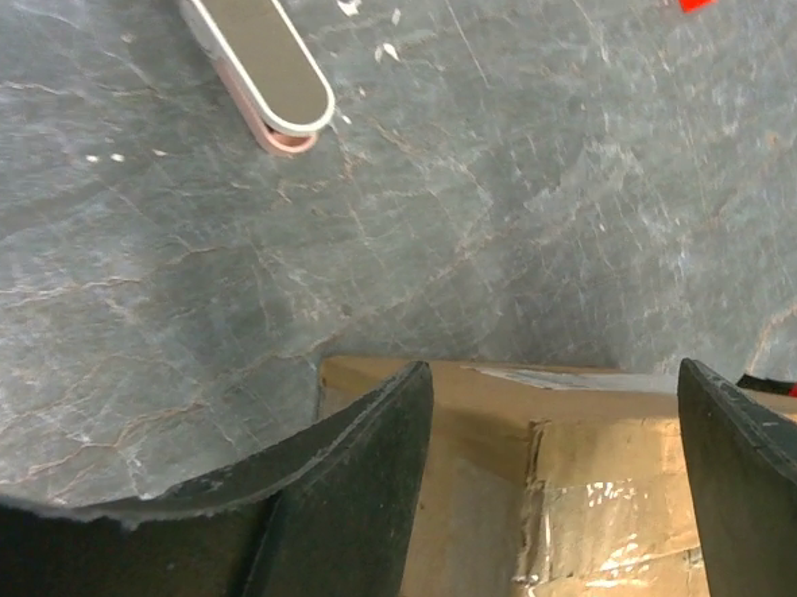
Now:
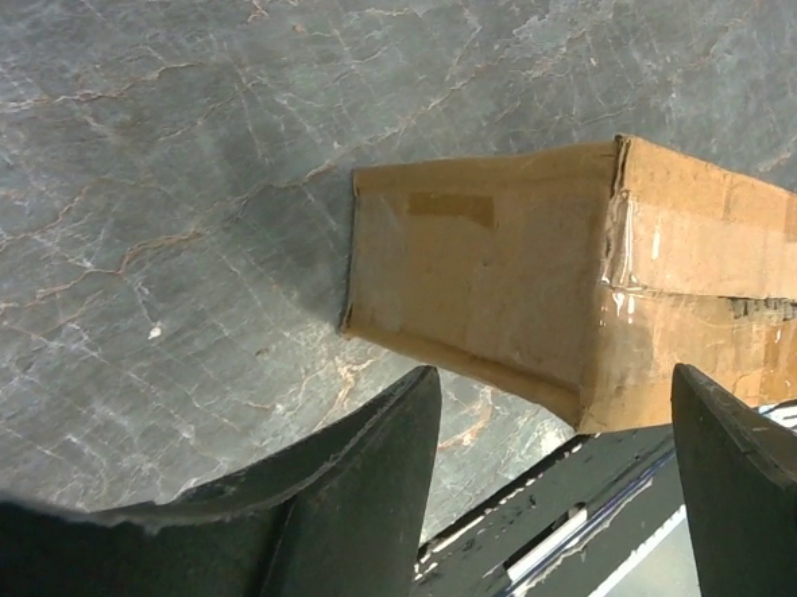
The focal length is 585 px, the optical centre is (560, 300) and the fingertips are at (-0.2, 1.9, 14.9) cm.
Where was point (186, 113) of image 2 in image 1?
[203, 293]
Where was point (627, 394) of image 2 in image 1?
out of view
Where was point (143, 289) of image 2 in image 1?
[136, 461]
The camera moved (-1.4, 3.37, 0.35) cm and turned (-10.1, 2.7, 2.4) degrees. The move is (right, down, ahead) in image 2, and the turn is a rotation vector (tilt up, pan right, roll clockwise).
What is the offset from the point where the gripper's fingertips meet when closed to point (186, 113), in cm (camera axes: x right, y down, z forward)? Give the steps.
In image 1: (203, 293)
Lens distortion: small
With the camera's turn undone = (203, 293) rotated by (10.1, -2.7, -2.4) degrees = (156, 203)
Parallax in y = 203 - 113 = 90 px
Pixels from centre = 203 - 300 = -97 px
Depth = (focal length · move down - pixels from centre · move ahead) / parallax = (585 · 3.37 - (-97) · 0.35) / 90 = (1971.45 - (-33.95)) / 90 = 2005.4 / 90 = 22.3 cm
Right of the camera ≈ -14.5 cm
Down from the camera ≈ -7.2 cm
Offset = (right, down, depth) - fingertips = (-14.5, -7.2, 22.3) - (-0.2, 1.9, 14.9) = (-14.3, -9.1, 7.4) cm
If I closed now, would that point be between the fingertips? no
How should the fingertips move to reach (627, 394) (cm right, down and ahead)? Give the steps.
In image 1: out of view, so can't triangulate
Depth ≈ 15.7 cm
Right of the camera = (x - centre x) · depth / focal length = (627 - 560) · 15.7 / 585 = 1.8 cm
Down from the camera = (y - centre y) · depth / focal length = (394 - 300) · 15.7 / 585 = 2.5 cm
Offset = (right, down, depth) - fingertips = (1.8, 2.5, 15.7) - (-0.2, 1.9, 14.9) = (2.0, 0.6, 0.8) cm
If I closed now, would that point be between the fingertips? maybe
